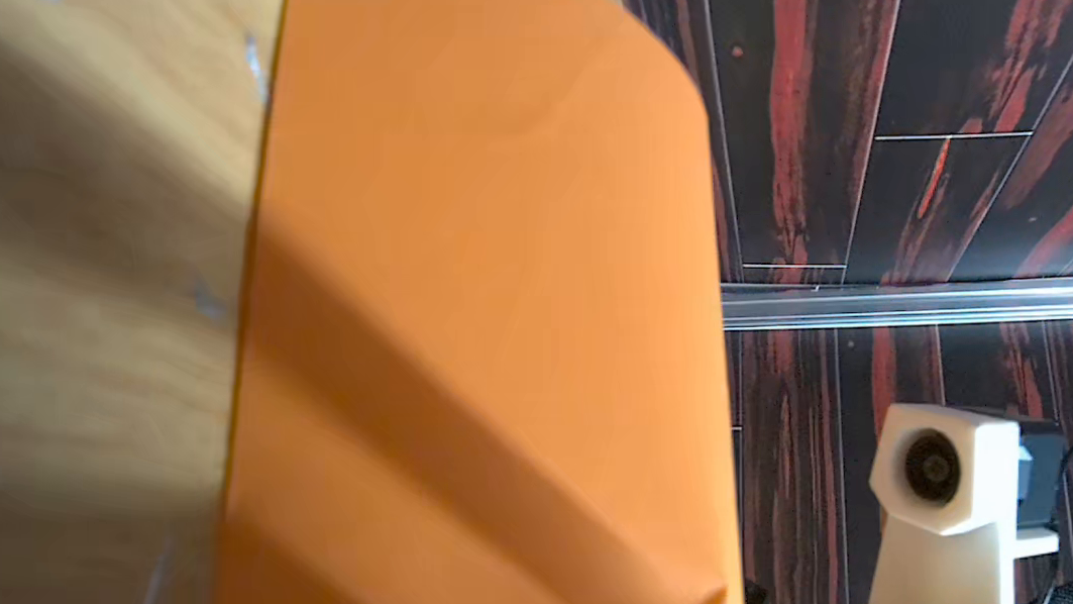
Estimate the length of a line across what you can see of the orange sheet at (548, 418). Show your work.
True size ≈ 7.6 cm
Opposite edges: (234, 420), (727, 417)
Size in the image = sqrt((727 - 234)^2 + (420 - 417)^2) = 493 px
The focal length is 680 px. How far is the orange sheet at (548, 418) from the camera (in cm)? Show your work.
Depth = focal length * true size / size in the image = 680 * 7.6 / 493 = 10.5 cm
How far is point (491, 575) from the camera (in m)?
0.103
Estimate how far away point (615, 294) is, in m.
0.117
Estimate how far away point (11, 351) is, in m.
0.067
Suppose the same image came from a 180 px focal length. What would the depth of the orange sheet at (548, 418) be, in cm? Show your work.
Depth = focal length * true size / size in the image = 180 * 7.6 / 493 = 2.8 cm
